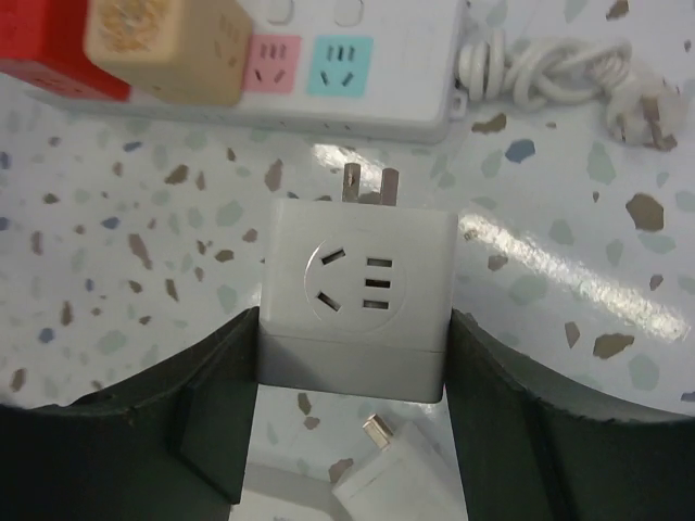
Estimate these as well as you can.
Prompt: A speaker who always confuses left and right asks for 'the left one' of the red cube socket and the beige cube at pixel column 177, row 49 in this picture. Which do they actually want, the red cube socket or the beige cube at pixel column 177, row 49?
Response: the beige cube

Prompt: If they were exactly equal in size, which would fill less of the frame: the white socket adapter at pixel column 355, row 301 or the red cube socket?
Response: the red cube socket

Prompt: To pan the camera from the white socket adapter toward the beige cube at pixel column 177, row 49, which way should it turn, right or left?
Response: left

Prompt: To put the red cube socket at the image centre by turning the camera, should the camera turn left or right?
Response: left

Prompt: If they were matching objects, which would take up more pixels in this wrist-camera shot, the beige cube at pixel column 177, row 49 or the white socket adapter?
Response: the white socket adapter

